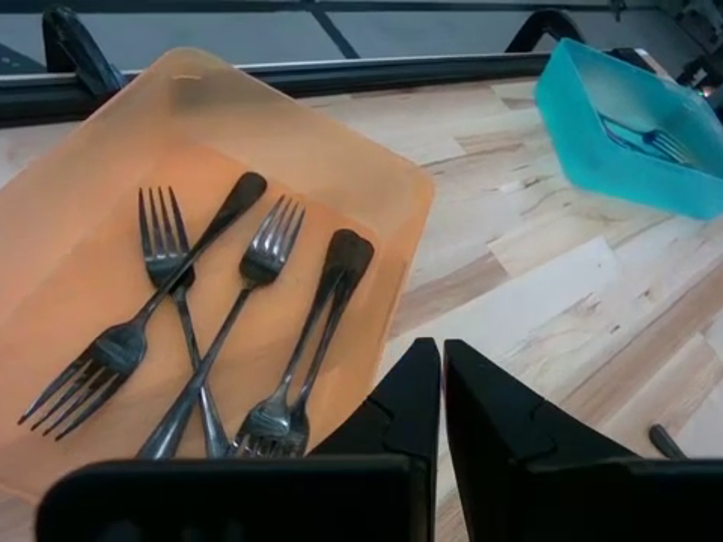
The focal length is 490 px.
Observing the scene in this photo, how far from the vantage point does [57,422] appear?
232mm

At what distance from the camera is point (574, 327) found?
39.9 cm

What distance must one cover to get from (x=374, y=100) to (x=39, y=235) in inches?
12.10

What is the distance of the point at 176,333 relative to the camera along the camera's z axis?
0.284m

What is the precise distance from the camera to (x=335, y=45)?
194.6 centimetres

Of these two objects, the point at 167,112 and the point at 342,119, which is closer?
the point at 167,112

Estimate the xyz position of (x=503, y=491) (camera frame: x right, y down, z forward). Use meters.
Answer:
(0.019, 0.029, 0.063)

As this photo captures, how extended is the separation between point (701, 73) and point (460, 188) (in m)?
2.745

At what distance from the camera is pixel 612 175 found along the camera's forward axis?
499 millimetres

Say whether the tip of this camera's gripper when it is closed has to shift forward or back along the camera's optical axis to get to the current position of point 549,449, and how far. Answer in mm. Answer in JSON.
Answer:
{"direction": "back", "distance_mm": 50}

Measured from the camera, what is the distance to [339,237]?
357mm

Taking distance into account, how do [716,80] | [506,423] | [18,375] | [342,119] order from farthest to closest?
[716,80], [342,119], [18,375], [506,423]

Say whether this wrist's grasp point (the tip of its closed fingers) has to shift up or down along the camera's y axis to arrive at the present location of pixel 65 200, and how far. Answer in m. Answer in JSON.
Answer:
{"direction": "up", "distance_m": 0.058}

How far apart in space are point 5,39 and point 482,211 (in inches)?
59.38

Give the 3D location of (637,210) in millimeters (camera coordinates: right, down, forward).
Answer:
(318, -70, 537)

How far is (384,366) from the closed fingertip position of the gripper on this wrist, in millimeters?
214

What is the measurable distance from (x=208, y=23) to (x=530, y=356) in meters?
1.784

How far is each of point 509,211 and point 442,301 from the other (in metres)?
0.142

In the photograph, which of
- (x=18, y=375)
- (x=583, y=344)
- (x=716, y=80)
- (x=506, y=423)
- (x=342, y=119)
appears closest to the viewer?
(x=506, y=423)

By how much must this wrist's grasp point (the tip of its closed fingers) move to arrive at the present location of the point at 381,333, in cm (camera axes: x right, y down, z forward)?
(-0.6, 1.5, 16.4)

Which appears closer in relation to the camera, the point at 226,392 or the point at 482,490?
the point at 482,490

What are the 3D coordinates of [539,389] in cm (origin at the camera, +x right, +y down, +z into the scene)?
(13.2, 8.8, 35.2)

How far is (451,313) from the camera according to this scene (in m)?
0.360

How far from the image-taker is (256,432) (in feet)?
0.868

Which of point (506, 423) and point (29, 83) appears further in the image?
point (29, 83)

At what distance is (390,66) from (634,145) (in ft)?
1.153

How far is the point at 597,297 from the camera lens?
0.430 m
